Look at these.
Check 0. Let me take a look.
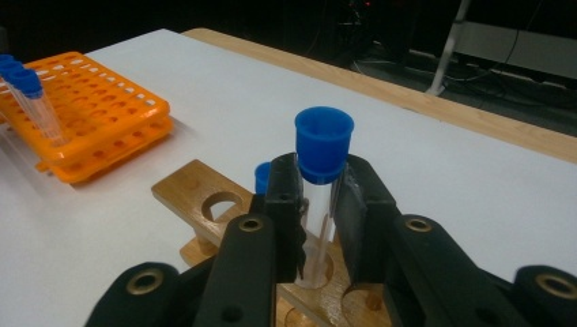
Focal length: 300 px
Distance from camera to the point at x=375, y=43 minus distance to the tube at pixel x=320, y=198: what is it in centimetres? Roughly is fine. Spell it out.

two hundred six centimetres

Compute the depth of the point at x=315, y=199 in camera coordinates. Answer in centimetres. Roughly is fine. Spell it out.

nine centimetres

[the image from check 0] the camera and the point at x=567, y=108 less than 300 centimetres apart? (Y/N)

Y

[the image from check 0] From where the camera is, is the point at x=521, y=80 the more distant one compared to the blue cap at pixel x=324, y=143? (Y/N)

Y

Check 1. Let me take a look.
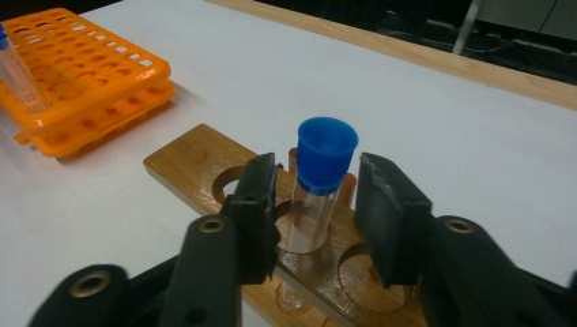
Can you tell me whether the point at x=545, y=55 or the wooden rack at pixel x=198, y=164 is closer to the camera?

the wooden rack at pixel x=198, y=164

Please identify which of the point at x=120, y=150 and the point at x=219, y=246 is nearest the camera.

the point at x=219, y=246

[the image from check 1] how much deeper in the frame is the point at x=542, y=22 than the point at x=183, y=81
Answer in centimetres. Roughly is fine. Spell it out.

ninety-four centimetres

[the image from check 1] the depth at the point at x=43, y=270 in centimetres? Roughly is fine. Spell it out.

nineteen centimetres

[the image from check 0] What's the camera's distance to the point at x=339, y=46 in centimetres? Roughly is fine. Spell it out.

one hundred seventy-five centimetres

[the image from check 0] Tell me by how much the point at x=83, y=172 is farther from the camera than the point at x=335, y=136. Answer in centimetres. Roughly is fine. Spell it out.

twenty-one centimetres

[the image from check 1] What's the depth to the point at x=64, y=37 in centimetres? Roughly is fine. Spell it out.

thirty-two centimetres

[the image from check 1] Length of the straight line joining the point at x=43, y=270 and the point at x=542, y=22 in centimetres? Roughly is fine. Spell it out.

one hundred eighty centimetres

